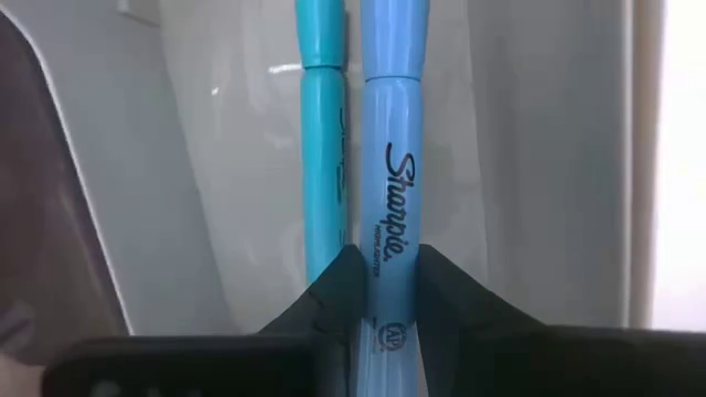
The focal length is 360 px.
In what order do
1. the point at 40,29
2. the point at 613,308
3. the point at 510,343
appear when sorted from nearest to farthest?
1. the point at 510,343
2. the point at 613,308
3. the point at 40,29

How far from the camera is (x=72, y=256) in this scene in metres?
0.17

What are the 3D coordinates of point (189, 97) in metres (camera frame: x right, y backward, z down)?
(-0.069, -0.151, -0.044)

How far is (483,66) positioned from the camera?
0.13 meters

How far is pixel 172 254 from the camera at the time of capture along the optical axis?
13.9 cm

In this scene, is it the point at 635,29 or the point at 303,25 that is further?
the point at 303,25

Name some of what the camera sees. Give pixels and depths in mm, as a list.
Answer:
- blue marker (385, 165): 88 mm
- teal marker (321, 143): 127 mm

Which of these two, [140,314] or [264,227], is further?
[264,227]

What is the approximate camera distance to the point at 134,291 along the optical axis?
0.388 feet

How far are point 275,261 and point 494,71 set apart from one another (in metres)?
0.12

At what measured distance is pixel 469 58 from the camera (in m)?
0.14

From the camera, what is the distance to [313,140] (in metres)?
0.13

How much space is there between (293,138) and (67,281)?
5.48 inches

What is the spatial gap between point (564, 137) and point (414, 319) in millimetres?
58

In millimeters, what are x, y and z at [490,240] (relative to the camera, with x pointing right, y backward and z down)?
(58, -149, 17)

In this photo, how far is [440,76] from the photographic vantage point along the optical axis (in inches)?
5.47

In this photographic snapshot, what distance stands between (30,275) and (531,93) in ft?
0.78

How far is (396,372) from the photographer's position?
0.304 ft
